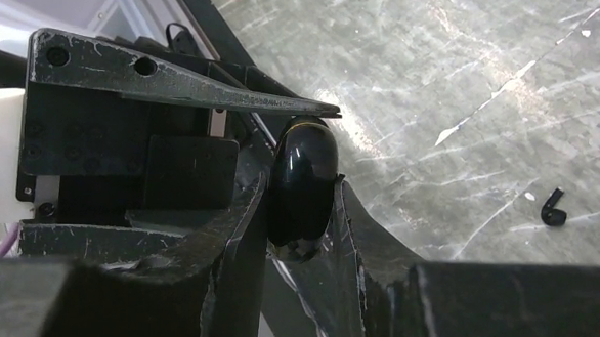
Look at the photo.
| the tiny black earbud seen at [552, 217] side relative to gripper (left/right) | right |
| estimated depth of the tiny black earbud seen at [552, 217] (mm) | 315 |
